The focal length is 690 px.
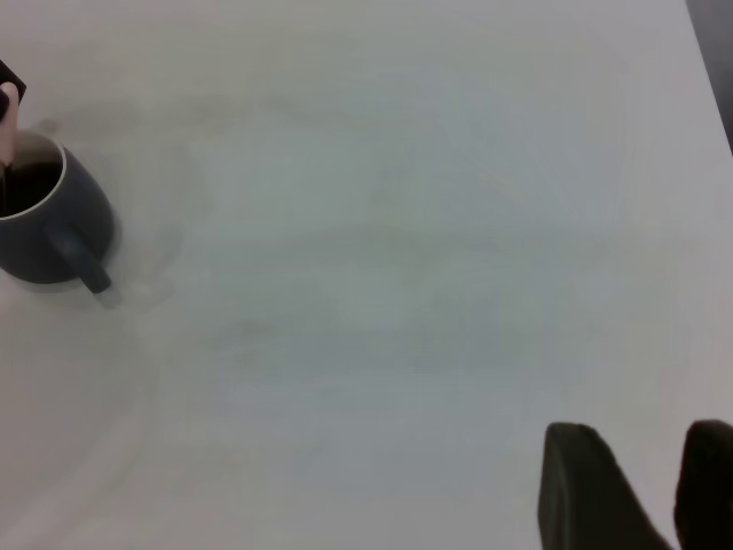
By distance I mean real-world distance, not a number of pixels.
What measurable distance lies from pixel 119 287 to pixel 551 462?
1.571 feet

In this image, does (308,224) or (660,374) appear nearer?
(660,374)

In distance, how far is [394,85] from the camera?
0.633 metres

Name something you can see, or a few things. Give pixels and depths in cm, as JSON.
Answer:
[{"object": "cup", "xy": [46, 235], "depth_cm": 48.6}]

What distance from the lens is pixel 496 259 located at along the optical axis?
544 millimetres

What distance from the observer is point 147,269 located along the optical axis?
543 millimetres

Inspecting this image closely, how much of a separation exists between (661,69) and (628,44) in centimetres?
4.0

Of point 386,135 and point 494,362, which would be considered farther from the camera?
point 386,135

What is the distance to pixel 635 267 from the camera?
540 mm

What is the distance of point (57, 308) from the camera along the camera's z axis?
0.528 m

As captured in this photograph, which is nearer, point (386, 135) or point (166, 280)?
point (166, 280)

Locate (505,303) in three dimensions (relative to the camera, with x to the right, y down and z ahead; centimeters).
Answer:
(11.0, 1.7, 52.6)

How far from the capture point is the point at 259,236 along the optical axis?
21.91 inches

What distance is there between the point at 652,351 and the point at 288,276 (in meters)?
0.274

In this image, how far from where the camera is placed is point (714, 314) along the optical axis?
0.520 m

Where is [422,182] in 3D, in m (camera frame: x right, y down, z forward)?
(0.051, -0.082, 0.580)

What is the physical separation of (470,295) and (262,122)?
24.1 cm

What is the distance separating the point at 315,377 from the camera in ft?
1.636
